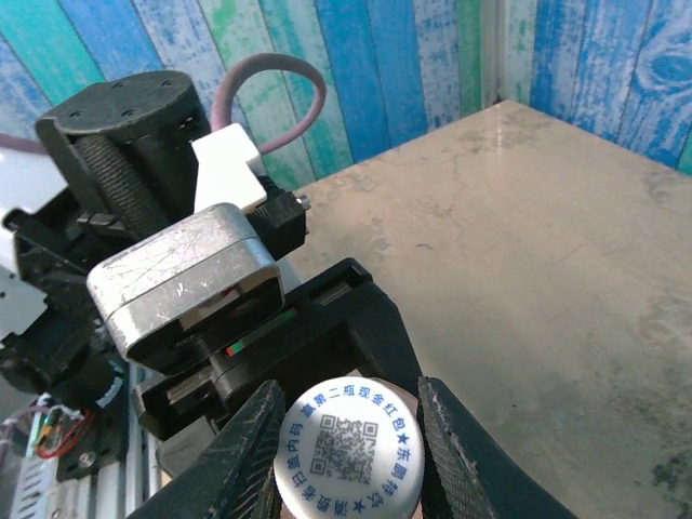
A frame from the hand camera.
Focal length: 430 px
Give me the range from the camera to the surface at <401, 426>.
0.076 meters.

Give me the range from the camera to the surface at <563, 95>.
0.695 meters.

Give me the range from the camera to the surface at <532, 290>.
0.465 meters.

